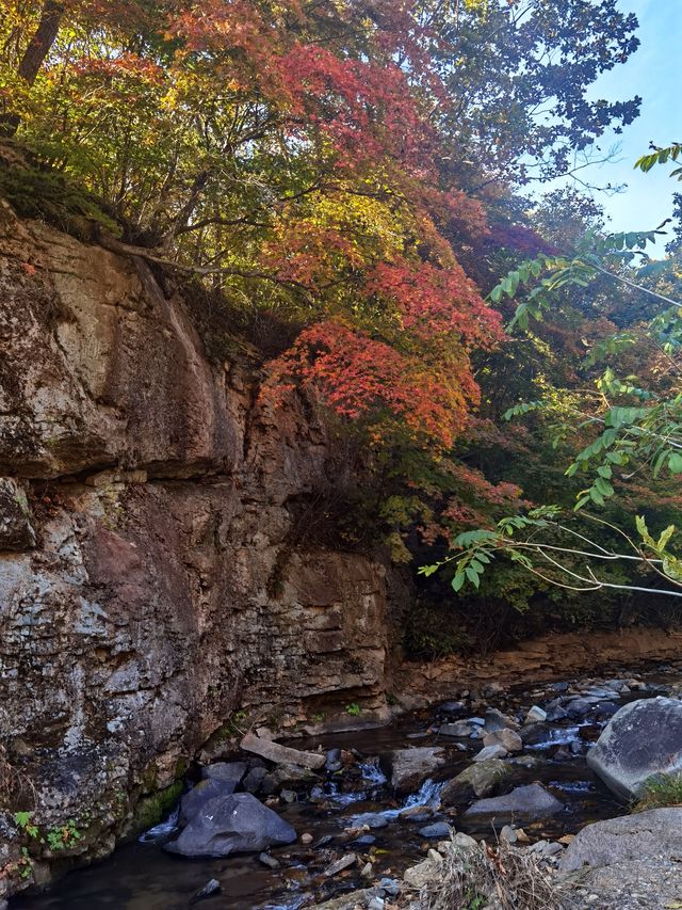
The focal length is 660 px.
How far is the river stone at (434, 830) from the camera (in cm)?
646.1
